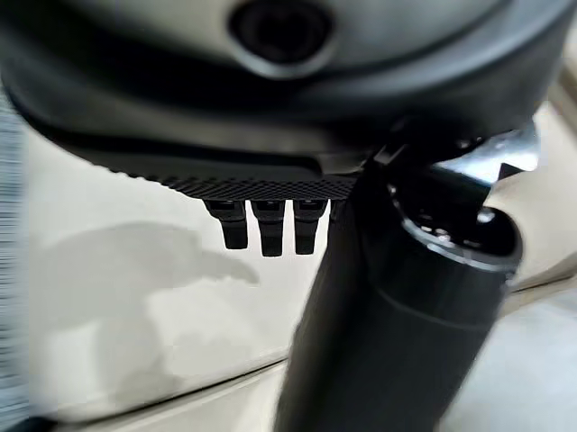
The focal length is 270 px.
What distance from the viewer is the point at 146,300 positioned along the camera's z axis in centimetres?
22.1

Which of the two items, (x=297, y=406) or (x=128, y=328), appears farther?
(x=128, y=328)

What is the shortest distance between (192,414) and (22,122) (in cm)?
27.7

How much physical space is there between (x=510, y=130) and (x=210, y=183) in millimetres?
78

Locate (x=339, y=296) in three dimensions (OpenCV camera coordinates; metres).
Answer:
(0.011, 0.020, 0.079)

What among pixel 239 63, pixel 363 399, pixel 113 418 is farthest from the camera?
pixel 113 418

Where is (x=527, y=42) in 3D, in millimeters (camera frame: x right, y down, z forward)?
(40, -33, 48)

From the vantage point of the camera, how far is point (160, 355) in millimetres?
212

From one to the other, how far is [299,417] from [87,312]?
0.195m

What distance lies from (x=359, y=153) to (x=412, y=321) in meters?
0.041

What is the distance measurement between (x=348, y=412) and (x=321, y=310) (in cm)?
3.0

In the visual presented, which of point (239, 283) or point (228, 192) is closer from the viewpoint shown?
point (228, 192)

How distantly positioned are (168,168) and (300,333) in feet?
0.232

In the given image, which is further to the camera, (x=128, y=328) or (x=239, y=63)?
(x=128, y=328)

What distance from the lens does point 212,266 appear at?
0.831 ft

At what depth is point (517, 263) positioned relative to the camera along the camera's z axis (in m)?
0.066

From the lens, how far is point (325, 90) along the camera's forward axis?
5.2 centimetres

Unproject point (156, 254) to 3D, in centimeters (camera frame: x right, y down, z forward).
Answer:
(-12.4, 2.4, 23.3)

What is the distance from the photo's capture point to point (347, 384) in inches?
2.99

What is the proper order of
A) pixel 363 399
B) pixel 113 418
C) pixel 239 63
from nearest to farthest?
pixel 239 63, pixel 363 399, pixel 113 418

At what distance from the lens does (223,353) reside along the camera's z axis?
230mm

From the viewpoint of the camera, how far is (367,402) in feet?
0.251

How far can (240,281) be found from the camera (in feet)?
0.862
